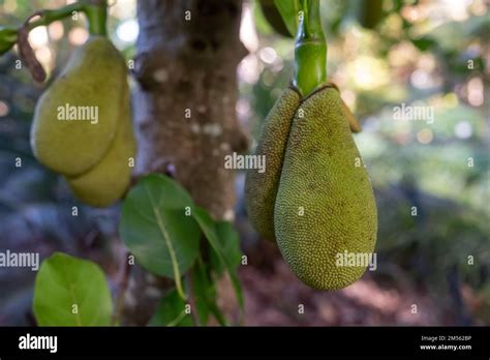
1. How far does the camera sit from the surface at (x=363, y=246) in mm? Number only.
794
2. how far away is the green leaf seen at (x=160, y=228) from the surface at (x=202, y=73)
Report lengths in mm. Number only.
220
3. What's the z-distance of the green leaf seen at (x=160, y=228) from the camera in mm? Number only.
1072
4. Now find how far the surface at (x=349, y=220) is from the surface at (x=363, y=246). Report lengths in mm. Number only.
29
5. What is the depth value of the surface at (x=122, y=166) in mm? Number only.
1093
6. How far off is the surface at (x=349, y=220) from whoever took this picture in mm? Number only.
792
7. What is the distance between the camera and the surface at (x=202, y=73) in mm? Number only.
1120
